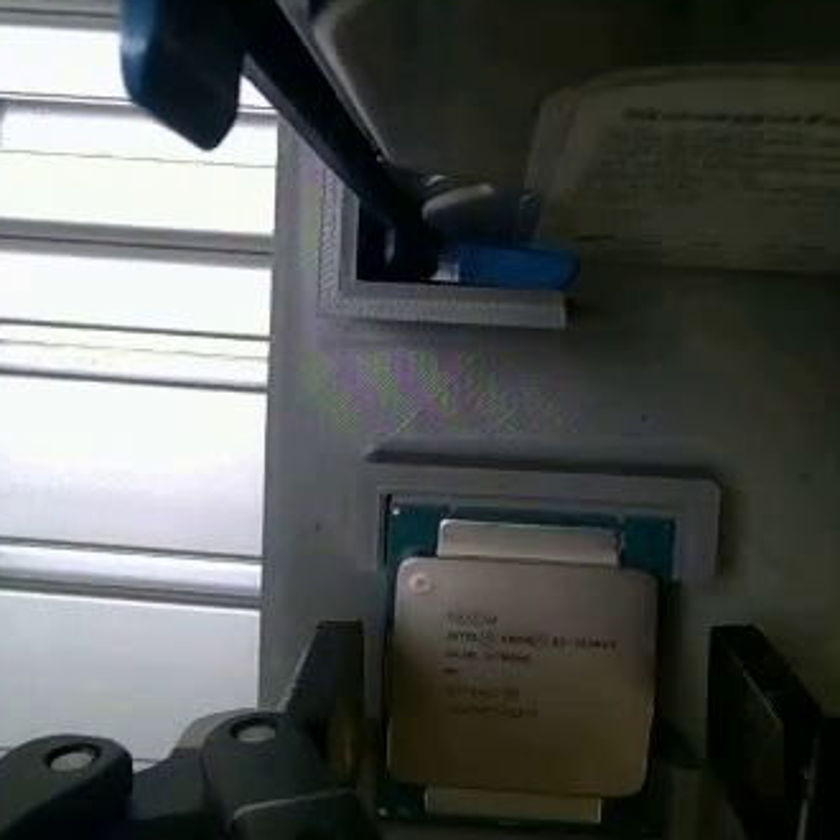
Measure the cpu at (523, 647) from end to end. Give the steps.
Actual size ≈ 4.9 cm
Endpoints: (513, 820), (531, 513)
Size in the image = √((531 − 513)² + (820 − 513)²) = 308 px
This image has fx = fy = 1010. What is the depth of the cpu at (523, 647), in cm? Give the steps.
Depth = focal length × actual size / size in the image = 1010 × 4.9 / 308 = 16.1 cm
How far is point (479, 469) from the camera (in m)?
0.157
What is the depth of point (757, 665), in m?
0.132
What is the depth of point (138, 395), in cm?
17.7
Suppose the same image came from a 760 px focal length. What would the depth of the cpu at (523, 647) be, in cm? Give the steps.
Depth = focal length × actual size / size in the image = 760 × 4.9 / 308 = 12.1 cm
